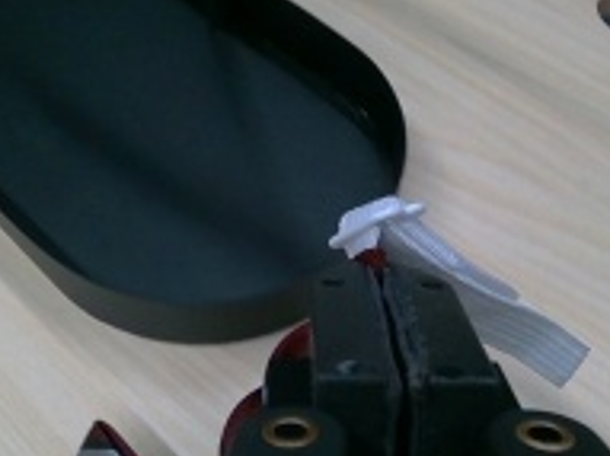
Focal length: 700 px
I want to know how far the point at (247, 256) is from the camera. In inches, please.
11 inches

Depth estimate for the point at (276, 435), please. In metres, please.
0.07 metres

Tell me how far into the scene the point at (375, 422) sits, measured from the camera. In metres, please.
0.07 metres

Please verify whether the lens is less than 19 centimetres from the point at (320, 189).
nope

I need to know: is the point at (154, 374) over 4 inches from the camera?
yep

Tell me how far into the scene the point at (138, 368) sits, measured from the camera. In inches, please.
9 inches

